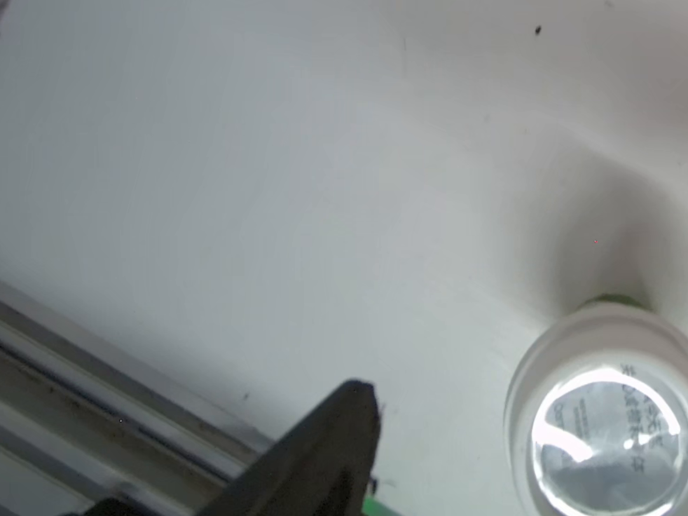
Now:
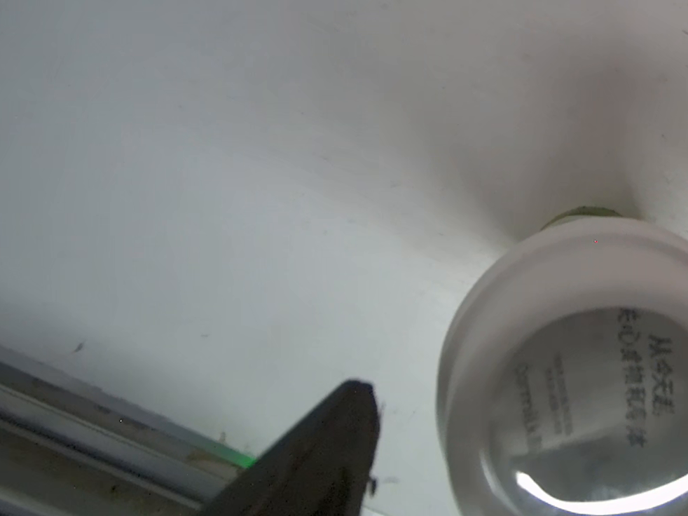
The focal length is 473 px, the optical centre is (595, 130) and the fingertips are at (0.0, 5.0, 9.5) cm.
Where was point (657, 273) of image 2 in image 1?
[651, 347]
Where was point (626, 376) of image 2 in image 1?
[629, 417]
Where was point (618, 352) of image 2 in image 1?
[622, 399]
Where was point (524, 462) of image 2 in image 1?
[563, 476]
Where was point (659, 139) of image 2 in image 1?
[662, 242]
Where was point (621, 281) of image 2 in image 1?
[627, 350]
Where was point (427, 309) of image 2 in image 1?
[491, 374]
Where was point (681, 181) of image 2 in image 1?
[680, 275]
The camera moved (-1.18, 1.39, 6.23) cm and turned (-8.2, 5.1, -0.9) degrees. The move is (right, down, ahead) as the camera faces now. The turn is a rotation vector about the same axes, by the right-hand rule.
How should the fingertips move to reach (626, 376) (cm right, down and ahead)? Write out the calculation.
In image 1: (629, 417)
Lens distortion: small, but non-square pixels can throw off triangulation
Depth by eye ≈ 8.9 cm
Right of the camera ≈ 0.6 cm
Down from the camera ≈ 4.3 cm
Offset = (right, down, depth) - fingertips = (0.6, 4.3, 8.9) - (0.0, 5.0, 9.5) = (0.6, -0.7, -0.6) cm
Is that point where the fingertips would close? yes
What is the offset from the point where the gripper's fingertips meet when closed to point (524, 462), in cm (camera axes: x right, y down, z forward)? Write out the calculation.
In image 1: (563, 476)
Lens distortion: small, but non-square pixels can throw off triangulation
Depth by eye ≈ 9.0 cm
Right of the camera ≈ -1.3 cm
Down from the camera ≈ 5.9 cm
Offset = (right, down, depth) - fingertips = (-1.3, 5.9, 9.0) - (0.0, 5.0, 9.5) = (-1.3, 0.9, -0.5) cm
Is that point where the fingertips would close? yes
